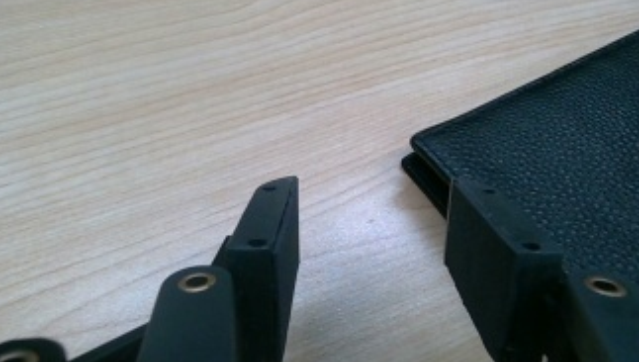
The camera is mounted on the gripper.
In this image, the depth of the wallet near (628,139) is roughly 15 cm.
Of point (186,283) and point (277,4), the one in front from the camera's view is point (186,283).
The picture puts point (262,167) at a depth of 15 cm.
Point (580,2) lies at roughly 22 cm from the camera.
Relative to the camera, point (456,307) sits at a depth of 12 cm.
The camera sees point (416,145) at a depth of 15 cm.
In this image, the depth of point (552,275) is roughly 7 cm.
